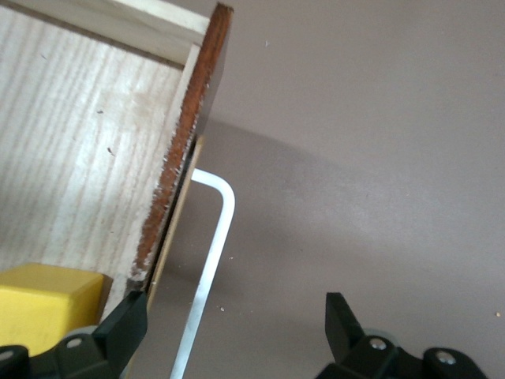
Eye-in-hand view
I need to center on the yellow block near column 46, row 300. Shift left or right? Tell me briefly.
The yellow block near column 46, row 300 is positioned to the gripper's left.
